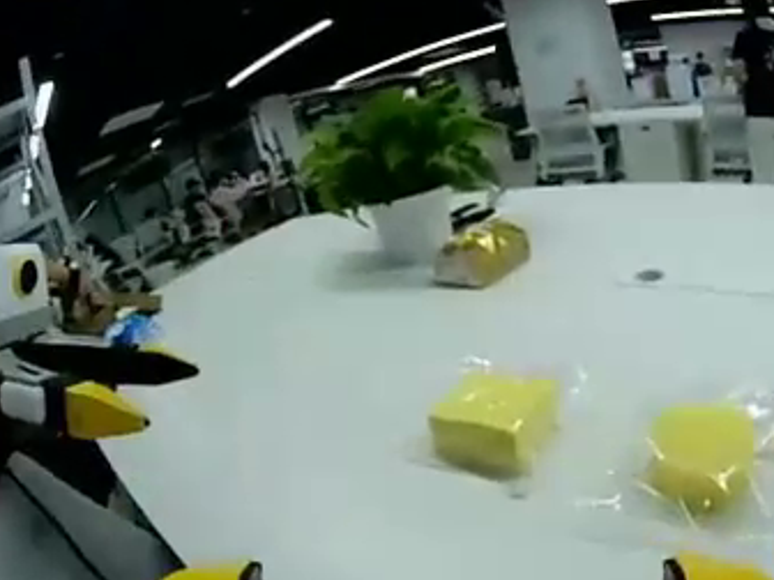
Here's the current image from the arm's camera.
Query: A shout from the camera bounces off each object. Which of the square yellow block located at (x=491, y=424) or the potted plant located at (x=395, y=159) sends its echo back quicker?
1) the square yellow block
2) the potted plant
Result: 1
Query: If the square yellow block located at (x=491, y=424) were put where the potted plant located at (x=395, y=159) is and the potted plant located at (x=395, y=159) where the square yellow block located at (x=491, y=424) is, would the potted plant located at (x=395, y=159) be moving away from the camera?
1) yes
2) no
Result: 2
